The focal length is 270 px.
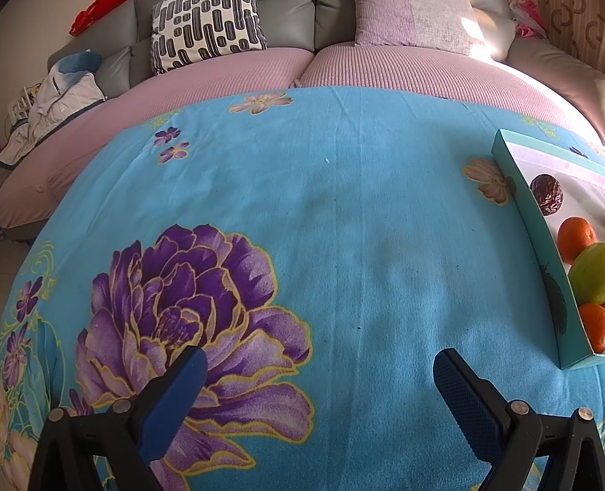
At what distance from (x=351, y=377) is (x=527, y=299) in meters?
0.129

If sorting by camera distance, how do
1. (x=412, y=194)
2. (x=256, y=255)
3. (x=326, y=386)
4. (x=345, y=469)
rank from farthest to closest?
(x=412, y=194), (x=256, y=255), (x=326, y=386), (x=345, y=469)

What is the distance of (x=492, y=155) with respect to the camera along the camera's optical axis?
233mm

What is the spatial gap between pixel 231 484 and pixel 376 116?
0.353 meters

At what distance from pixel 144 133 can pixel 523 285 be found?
1.606 ft

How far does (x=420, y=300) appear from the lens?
144 millimetres

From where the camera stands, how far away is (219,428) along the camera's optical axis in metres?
0.110

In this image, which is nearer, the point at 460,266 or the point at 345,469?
the point at 345,469

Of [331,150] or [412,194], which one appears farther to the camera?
[331,150]

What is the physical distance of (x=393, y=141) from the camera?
9.94 inches

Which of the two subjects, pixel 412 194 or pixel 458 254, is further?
pixel 412 194

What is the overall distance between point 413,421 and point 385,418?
15mm

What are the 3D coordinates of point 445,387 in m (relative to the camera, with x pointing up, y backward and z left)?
(-0.054, -0.085, -0.056)

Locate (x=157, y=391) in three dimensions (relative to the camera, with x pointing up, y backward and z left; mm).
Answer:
(-45, -68, 47)

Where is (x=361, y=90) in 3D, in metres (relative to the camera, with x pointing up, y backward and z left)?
(0.227, -0.342, -0.081)

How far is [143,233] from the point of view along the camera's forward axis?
0.205m

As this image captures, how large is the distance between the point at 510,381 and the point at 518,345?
2.3 centimetres

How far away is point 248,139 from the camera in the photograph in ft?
0.917

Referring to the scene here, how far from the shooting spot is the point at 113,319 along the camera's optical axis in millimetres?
155

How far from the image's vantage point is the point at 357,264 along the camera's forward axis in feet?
0.540

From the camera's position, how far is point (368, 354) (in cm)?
12.9

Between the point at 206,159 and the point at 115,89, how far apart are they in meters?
1.128

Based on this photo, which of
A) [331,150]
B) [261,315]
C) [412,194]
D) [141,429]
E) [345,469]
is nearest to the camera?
[141,429]
